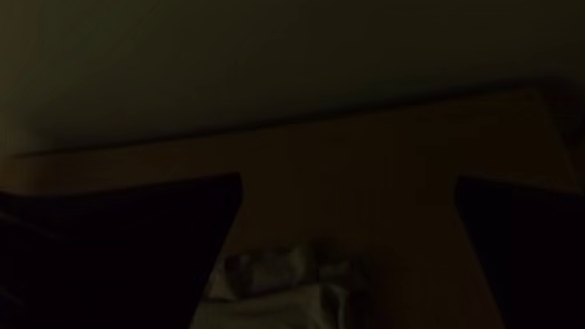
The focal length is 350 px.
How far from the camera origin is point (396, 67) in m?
0.443

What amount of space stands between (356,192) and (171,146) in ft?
1.029

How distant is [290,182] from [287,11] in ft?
0.712

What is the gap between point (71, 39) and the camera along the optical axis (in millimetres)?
401

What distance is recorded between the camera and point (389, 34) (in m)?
0.396

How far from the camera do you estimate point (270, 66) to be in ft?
1.468

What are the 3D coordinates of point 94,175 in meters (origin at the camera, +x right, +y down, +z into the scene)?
(-0.372, 0.037, 0.573)

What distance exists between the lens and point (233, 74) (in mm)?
461

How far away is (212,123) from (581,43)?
626mm

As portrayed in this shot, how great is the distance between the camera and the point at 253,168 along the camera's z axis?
487 mm

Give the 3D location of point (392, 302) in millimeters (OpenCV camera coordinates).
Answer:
(103, 157, 351)

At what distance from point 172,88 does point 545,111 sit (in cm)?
54.9

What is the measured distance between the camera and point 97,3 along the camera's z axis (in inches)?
13.88

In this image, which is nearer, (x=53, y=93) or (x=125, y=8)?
(x=125, y=8)

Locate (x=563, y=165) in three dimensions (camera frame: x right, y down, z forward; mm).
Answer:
(345, 18, 348)

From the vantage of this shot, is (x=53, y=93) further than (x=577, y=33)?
Yes

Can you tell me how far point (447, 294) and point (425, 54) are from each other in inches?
12.14

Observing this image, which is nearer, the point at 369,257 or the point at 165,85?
the point at 369,257

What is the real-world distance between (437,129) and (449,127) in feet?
0.051

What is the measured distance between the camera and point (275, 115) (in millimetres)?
534

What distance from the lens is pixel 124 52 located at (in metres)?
0.425
